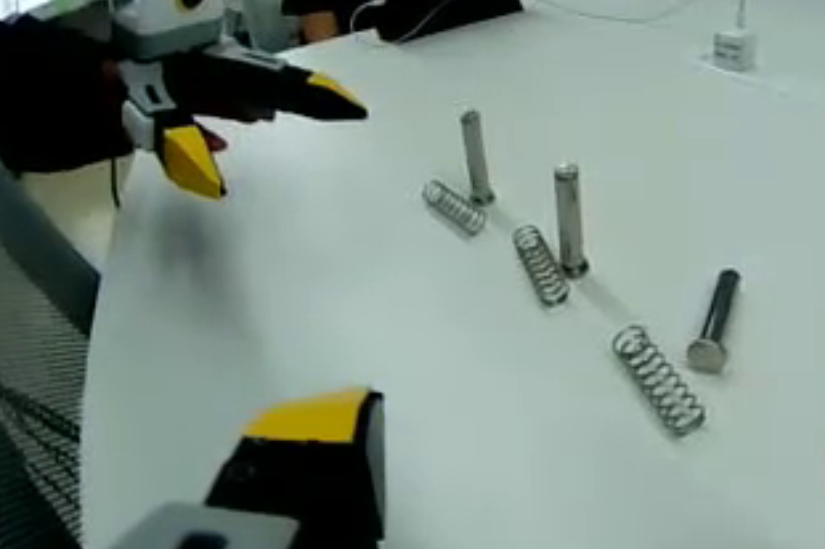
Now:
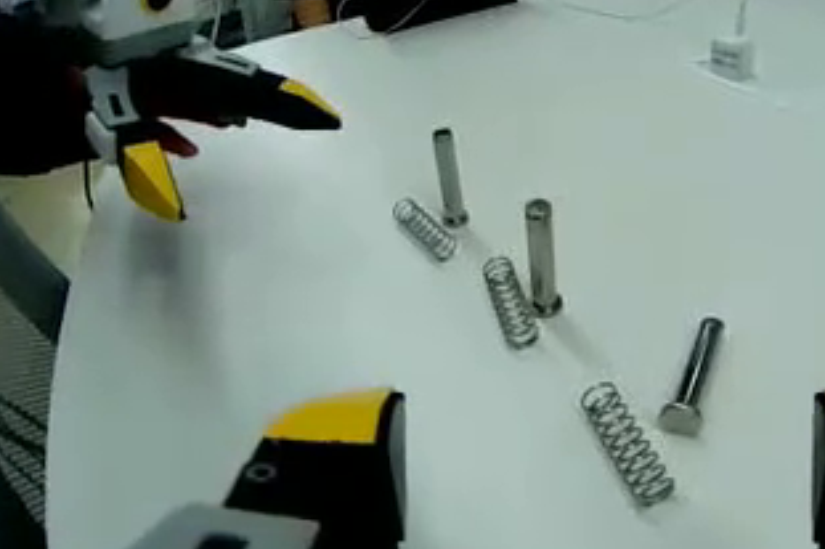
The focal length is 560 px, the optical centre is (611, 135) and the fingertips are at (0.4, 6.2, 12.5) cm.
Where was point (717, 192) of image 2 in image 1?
[727, 167]
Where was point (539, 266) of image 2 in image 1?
[568, 231]
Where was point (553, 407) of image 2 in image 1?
[584, 354]
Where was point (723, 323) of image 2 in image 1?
[739, 275]
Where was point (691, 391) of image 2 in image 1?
[711, 333]
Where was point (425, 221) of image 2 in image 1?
[454, 200]
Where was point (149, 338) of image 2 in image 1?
[185, 318]
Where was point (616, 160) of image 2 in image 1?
[631, 142]
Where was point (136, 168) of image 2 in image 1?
[177, 149]
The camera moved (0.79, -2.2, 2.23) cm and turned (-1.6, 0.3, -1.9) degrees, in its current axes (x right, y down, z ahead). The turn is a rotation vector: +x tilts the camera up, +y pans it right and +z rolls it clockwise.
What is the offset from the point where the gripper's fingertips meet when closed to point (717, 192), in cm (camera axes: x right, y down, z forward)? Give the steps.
Match in image 1: (727, 167)
Lens distortion: small
Without the rotation = (727, 167) rotated by (1.6, -0.3, 1.9) degrees = (723, 155)
Disparity in y = 155 - 192 = -37 px
Pixels from centre = 155 - 135 = 20 px
Depth = (focal length * move down - pixels from centre * move ahead) / disparity = (560 * (-2.2) - 20 * 2.23) / (-37) = (-1232 - 44.6) / (-37) = -1276.6 / (-37) = 34.5 cm
Right of the camera ~ 6.6 cm
Down from the camera ~ 3.6 cm
From the fingertips = (right, down, depth) - fingertips = (6.6, 3.6, 34.5) - (0.4, 6.2, 12.5) = (6.2, -2.6, 22.0) cm
If I closed now, would that point be between the fingertips? no
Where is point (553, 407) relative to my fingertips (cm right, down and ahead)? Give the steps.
Match in image 1: (584, 354)
Lens distortion: too large to triangulate
Estimated depth ~ 20.3 cm
Right of the camera ~ -2.3 cm
Down from the camera ~ 10.8 cm
From the fingertips = (right, down, depth) - fingertips = (-2.3, 10.8, 20.3) - (0.4, 6.2, 12.5) = (-2.7, 4.6, 7.8) cm
If I closed now, would that point be between the fingertips? no
